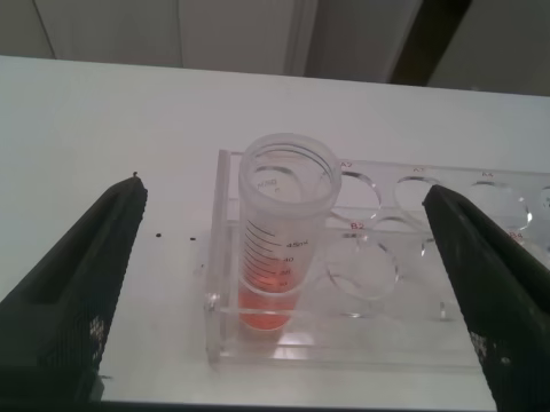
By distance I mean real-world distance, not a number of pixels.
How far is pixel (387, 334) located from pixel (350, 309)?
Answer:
24 mm
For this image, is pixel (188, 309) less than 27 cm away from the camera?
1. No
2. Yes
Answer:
2. Yes
